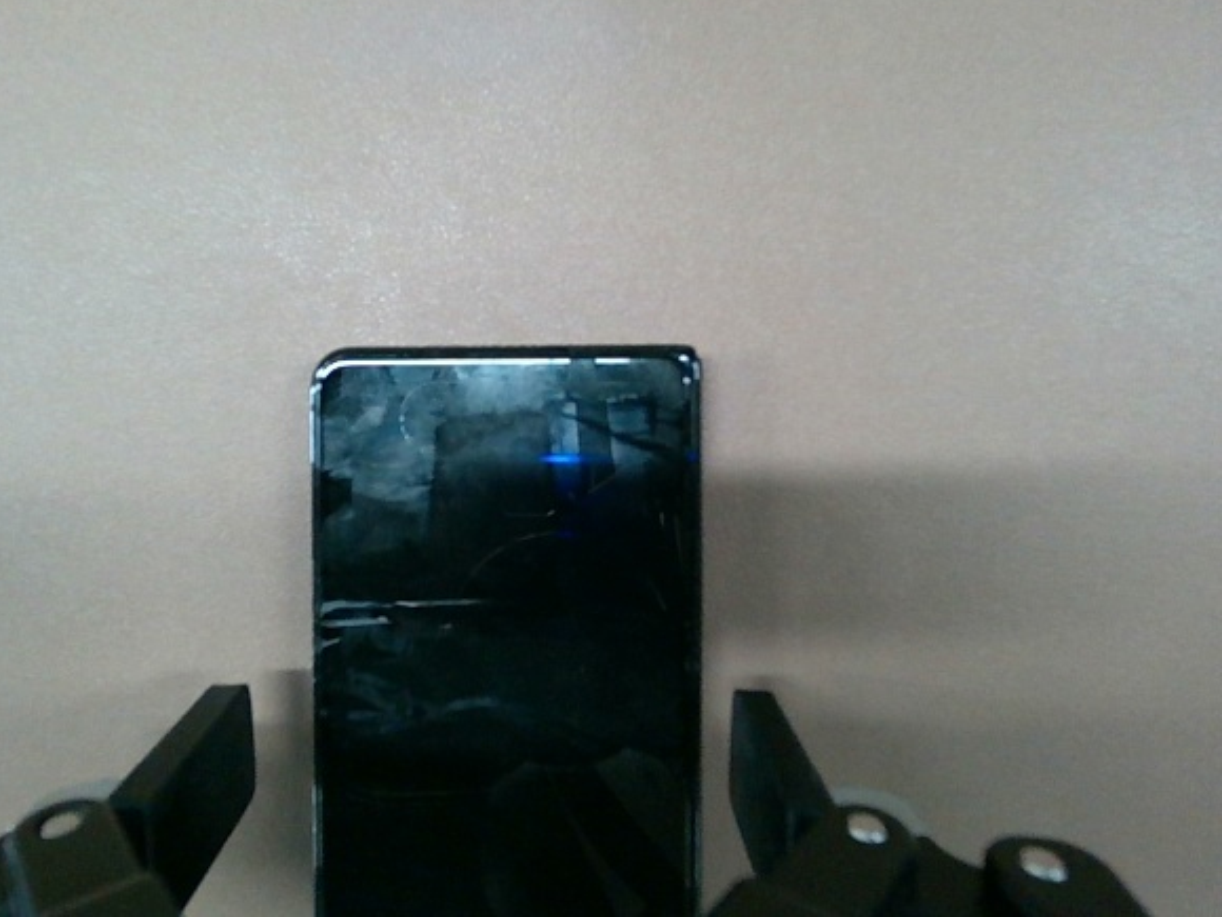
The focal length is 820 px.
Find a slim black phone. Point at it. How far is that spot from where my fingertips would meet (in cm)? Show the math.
Where the fingertips would meet: pixel (499, 711), depth ≈ 16.4 cm
Slim black phone: pixel (508, 595), depth ≈ 14.7 cm
Forward = object depth - fingertip depth = 14.7 - 16.4 = -1.7 cm
Right of the fingertips ≈ 0.3 cm
Down from the fingertips ≈ -2.7 cm
Straight-line distance = √(forward² + right² + down²) = √((-1.7)² + 0.3² + (-2.7)²) = 3.2 cm
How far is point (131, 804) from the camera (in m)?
0.11
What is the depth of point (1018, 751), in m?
0.16
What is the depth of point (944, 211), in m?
0.16
